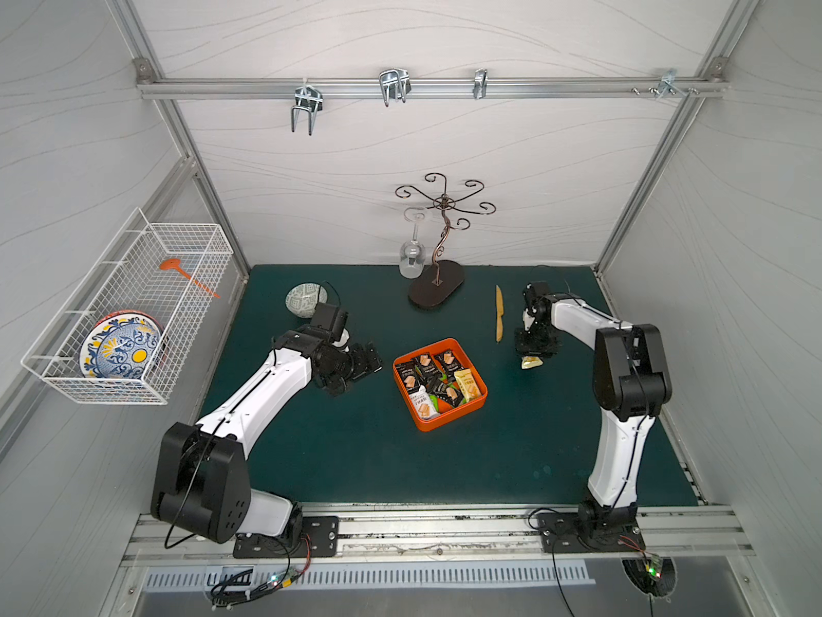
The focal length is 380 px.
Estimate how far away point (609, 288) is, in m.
1.245
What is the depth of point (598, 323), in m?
0.632
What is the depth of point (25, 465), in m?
0.551
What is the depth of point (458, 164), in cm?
100.7
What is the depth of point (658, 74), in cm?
83.4
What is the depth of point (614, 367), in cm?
56.5
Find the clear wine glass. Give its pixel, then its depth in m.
(413, 256), 0.972 m
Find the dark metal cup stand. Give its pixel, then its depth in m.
(440, 278), 1.166 m
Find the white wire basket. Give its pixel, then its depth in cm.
(126, 332), 63.4 cm
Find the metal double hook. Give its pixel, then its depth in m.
(307, 97), 0.799 m
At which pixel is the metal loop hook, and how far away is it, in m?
(396, 81), 0.787 m
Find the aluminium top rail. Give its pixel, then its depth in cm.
(147, 89), 79.1 cm
